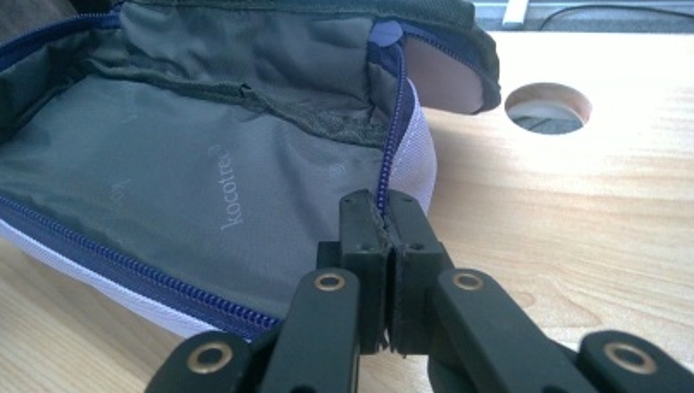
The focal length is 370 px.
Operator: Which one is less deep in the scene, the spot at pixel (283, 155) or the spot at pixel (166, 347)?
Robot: The spot at pixel (283, 155) is nearer.
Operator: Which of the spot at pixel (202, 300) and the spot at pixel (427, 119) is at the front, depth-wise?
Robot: I'd say the spot at pixel (202, 300).
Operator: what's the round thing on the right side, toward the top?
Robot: a hole in the desk
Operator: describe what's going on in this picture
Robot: a black gripper is at the zippered edge of an open, empty-looking pouch with a grey lining, on a light wood surface.
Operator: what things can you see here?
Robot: an open zippered pouch, a black gripper and a light wood desk with a round hole in it.
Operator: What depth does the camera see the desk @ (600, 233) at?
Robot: I'd say 7.0 inches.
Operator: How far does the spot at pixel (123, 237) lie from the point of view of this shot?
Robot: 5.1 inches.
